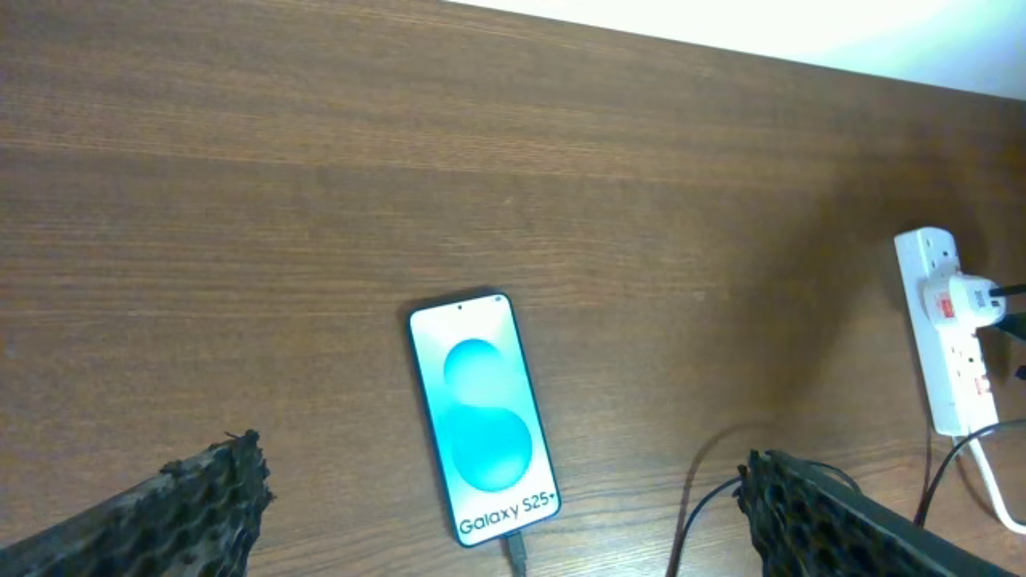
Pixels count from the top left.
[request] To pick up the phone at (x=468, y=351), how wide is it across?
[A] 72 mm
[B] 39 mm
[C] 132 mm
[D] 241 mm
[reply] [A]
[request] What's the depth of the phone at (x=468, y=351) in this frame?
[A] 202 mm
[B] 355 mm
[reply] [B]
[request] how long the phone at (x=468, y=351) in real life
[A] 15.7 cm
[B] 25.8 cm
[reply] [A]
